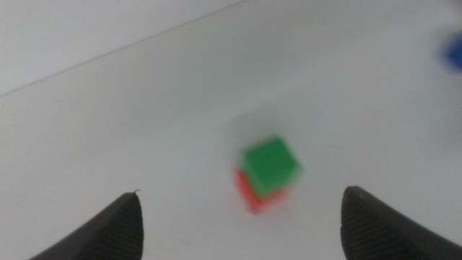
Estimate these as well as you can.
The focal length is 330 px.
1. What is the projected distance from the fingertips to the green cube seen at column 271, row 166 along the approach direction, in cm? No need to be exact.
around 22 cm
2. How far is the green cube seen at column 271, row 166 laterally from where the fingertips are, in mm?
42 mm to the right
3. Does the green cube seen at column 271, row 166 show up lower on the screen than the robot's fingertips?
no
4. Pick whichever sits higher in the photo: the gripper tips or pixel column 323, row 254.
the gripper tips
